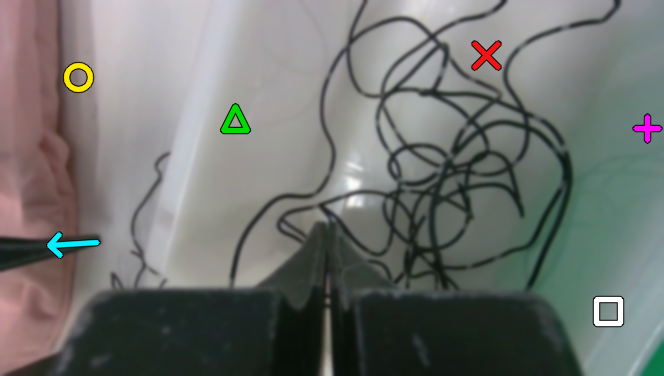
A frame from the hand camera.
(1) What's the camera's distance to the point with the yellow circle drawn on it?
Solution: Approximately 8.6 in.
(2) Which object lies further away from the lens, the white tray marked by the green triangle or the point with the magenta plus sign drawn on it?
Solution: It would be the white tray marked by the green triangle.
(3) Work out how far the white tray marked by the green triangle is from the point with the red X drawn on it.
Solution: The distance is about 4.8 in.
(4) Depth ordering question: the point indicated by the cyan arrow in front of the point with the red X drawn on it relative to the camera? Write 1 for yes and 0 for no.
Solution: 0
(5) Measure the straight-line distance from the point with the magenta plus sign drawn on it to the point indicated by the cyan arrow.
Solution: 10.8 in
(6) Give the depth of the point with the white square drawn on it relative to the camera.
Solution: Roughly 5.0 in from the viewpoint.
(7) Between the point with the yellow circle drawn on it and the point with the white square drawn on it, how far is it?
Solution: About 12.1 in, straight-line.
